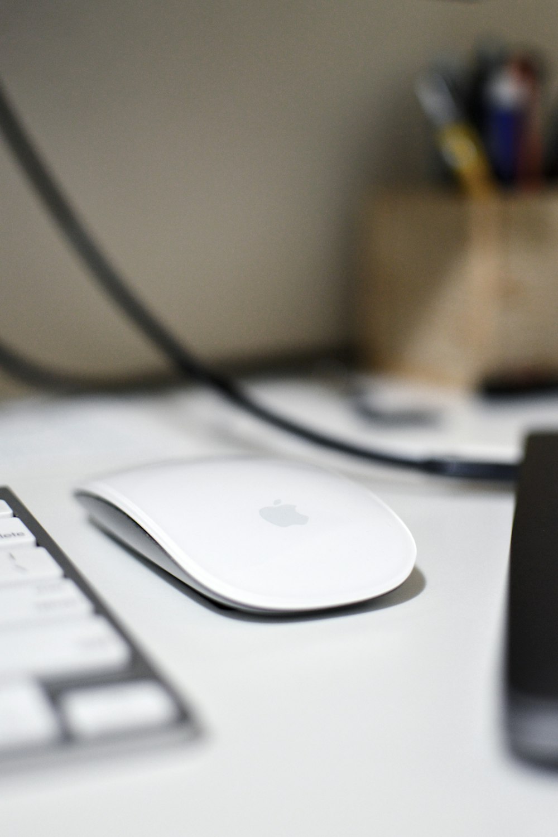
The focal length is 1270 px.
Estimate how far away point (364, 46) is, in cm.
62.4
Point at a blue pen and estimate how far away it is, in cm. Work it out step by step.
Location: (505, 121)
Opposite edges: (504, 183), (507, 63)
Size in the image = sqrt((507 - 504)**2 + (183 - 63)**2) = 120 px
Real size ~ 5.4 cm
Depth = focal length * real size / size in the image = 1270 * 5.4 / 120 = 57.1 cm
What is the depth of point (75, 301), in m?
0.571
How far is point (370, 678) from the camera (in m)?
0.278
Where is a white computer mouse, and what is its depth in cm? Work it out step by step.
Location: (257, 530)
Opposite edges: (76, 495), (412, 560)
Size in the image = sqrt((412 - 76)**2 + (560 - 495)**2) = 342 px
Real size ~ 8.5 cm
Depth = focal length * real size / size in the image = 1270 * 8.5 / 342 = 31.6 cm
